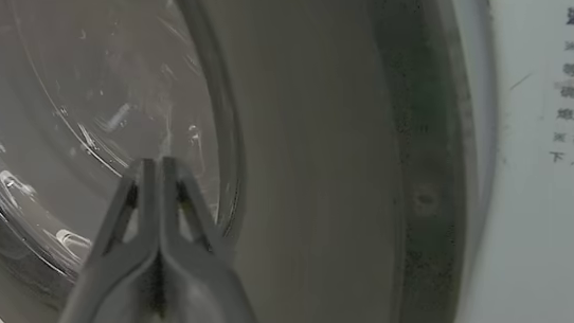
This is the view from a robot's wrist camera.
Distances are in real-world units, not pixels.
What distance separates the point at x=399, y=27 from the point at x=46, y=83? Answer in a sentence.
The actual distance between the point at x=399, y=27 and the point at x=46, y=83 is close to 29.3cm.
The point at x=432, y=258 is less than 40cm from camera, true? Reply YES or NO.
YES
Less than 20cm from the camera: is that where the point at x=399, y=27 is? Reply YES or NO.
YES
Compared with the point at x=53, y=131, is the point at x=288, y=155 closer to the camera? Reply YES or NO.
YES
